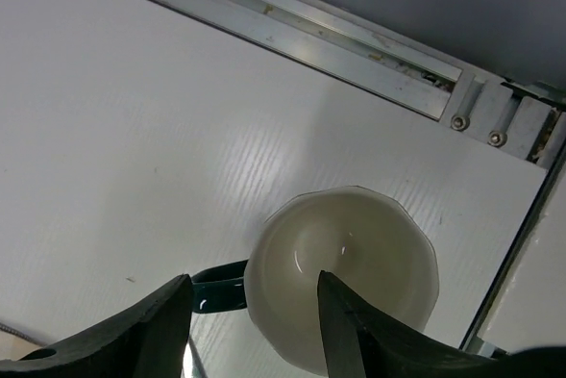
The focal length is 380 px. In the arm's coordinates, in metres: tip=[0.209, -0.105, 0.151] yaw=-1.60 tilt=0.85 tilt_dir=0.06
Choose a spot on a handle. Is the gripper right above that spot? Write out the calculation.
Handle: at (218, 289)
Where the gripper would land: (260, 276)
Error right in the picture ≈ -0.022 m
Error up in the picture ≈ -0.008 m
Picture right, in the arm's axes = (cos(yaw), sin(yaw)) = (cos(-1.60), sin(-1.60)) = (-0.029, -1.000)
Picture up, in the arm's axes = (-sin(yaw), cos(yaw)) = (1.000, -0.029)
Move = error right × picture right + error up × picture up = -0.022 × (-0.029, -1.000) + (-0.008) × (1.000, -0.029) = (-0.007, 0.022) m
New position = tip + move = (0.209, -0.105) + (-0.007, 0.022) = (0.202, -0.083) m
Length of the move = √((-0.007)² + 0.022²) = 0.023 m
Lined up (within 0.02 m)? 0.023 ≥ 0.02, so no
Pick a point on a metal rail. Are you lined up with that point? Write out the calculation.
Metal rail: at (343, 53)
Where the gripper would land: (260, 276)
Error right in the picture ≈ 0.048 m
Error up in the picture ≈ 0.148 m
Picture right, in the arm's axes = (cos(yaw), sin(yaw)) = (cos(-1.60), sin(-1.60)) = (-0.029, -1.000)
Picture up, in the arm's axes = (-sin(yaw), cos(yaw)) = (1.000, -0.029)
Move = error right × picture right + error up × picture up = 0.048 × (-0.029, -1.000) + 0.148 × (1.000, -0.029) = (0.147, -0.052) m
New position = tip + move = (0.209, -0.105) + (0.147, -0.052) = (0.356, -0.157) m
Length of the move = √(0.147² + (-0.052)²) = 0.156 m
Lined up (within 0.02 m)? 0.156 ≥ 0.02, so no
